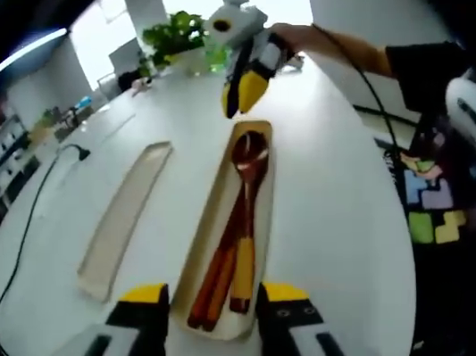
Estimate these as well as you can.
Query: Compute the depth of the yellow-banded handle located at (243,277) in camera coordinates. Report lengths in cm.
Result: 12.3 cm
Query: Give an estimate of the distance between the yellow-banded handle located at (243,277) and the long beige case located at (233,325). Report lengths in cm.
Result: 3.5 cm
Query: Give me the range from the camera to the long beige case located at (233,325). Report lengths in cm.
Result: 10.8 cm
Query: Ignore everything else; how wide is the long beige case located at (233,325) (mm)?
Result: 61 mm
